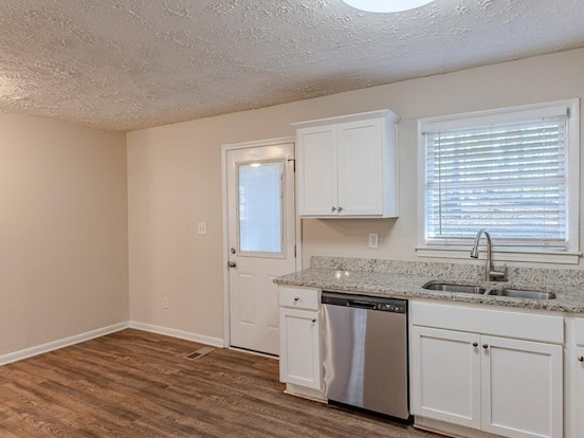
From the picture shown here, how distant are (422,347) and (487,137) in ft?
4.95

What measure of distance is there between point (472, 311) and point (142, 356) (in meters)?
3.00

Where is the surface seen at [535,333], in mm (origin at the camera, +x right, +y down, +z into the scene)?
(1304, 614, 2156)

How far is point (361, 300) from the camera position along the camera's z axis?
2.66 meters

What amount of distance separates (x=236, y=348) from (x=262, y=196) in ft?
5.03

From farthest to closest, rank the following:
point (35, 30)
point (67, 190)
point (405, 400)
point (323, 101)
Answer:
point (67, 190) > point (323, 101) > point (405, 400) > point (35, 30)

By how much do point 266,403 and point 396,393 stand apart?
93 centimetres

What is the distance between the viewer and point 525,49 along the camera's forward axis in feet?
8.18

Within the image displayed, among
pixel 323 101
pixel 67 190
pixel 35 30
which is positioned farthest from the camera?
pixel 67 190

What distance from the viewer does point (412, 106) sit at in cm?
305

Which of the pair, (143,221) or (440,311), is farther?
(143,221)

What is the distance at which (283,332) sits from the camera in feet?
9.82

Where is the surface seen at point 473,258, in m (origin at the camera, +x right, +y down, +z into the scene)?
(1.26, 0.28, 2.80)

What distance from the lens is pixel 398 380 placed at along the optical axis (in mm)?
2549

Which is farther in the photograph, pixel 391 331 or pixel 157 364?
pixel 157 364

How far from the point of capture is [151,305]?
463cm

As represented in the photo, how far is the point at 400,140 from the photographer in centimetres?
307

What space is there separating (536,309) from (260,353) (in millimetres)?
2462

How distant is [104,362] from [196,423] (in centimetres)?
153

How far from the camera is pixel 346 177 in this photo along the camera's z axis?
2974 millimetres

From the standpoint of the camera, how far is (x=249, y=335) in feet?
12.9

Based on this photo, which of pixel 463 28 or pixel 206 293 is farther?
pixel 206 293

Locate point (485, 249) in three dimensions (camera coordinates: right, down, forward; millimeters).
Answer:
(1341, 210, 2799)
